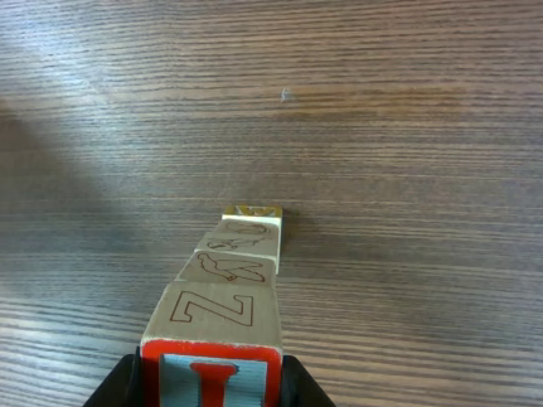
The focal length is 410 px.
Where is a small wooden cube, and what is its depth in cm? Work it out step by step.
Pixel: (211, 347)
Edges: (142, 367), (280, 367)
Size in the image = 280 − 142 = 138 px
True size ≈ 2.9 cm
Depth = focal length × true size / size in the image = 410 × 2.9 / 138 = 8.6 cm
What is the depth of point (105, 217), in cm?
25.1
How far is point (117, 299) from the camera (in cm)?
26.3
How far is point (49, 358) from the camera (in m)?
0.283
